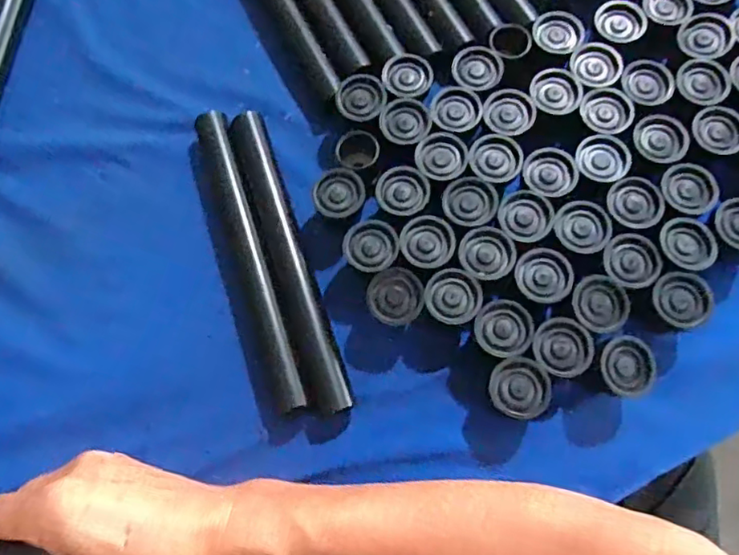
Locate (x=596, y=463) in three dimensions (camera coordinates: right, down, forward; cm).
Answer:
(14.0, 11.5, 35.1)

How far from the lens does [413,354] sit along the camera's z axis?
0.374 metres

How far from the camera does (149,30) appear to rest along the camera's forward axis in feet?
1.499

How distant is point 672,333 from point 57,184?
0.447 metres

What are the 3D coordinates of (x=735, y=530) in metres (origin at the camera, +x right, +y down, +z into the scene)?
(0.619, 0.428, 0.968)

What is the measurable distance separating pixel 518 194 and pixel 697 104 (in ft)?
0.457

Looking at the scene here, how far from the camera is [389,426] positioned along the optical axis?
363 millimetres

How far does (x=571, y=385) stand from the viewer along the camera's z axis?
35.8 centimetres

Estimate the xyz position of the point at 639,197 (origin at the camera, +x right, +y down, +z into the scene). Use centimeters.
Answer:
(17.4, -5.1, 36.6)

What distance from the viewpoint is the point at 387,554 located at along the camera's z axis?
28.0 cm

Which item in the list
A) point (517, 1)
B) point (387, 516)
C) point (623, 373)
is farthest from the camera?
point (517, 1)

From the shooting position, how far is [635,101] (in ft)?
1.267

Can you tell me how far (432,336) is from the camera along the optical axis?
0.375m

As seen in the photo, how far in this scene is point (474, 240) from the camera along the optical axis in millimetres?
363

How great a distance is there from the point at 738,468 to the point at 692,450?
31.85 inches

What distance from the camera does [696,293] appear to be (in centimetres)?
34.5

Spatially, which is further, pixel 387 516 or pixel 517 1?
pixel 517 1

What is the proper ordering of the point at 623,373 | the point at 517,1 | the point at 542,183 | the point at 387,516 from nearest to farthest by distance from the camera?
the point at 387,516 < the point at 623,373 < the point at 542,183 < the point at 517,1

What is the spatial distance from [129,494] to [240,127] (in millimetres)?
251

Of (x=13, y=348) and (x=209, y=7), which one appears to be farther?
(x=209, y=7)

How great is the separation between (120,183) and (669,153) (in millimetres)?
391

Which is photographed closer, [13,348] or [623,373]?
[623,373]

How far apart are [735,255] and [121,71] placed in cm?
47.5
